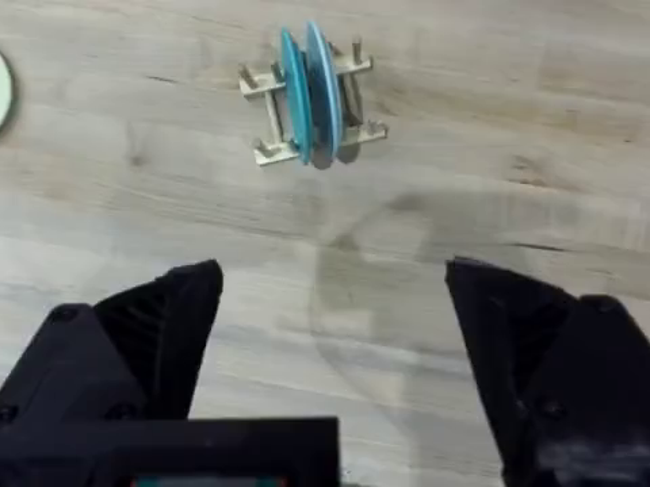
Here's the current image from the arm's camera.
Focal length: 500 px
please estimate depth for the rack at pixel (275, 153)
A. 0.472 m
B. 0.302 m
A
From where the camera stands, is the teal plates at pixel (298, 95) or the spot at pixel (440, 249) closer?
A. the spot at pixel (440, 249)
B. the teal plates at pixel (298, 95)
B
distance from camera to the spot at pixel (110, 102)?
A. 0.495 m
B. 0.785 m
A
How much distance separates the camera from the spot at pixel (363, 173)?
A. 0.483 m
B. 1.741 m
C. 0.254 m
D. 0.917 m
A
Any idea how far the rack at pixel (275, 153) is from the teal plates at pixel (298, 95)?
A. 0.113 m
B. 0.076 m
A
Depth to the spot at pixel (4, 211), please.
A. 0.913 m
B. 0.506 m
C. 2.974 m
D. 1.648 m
B
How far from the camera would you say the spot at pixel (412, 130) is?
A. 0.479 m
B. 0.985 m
A
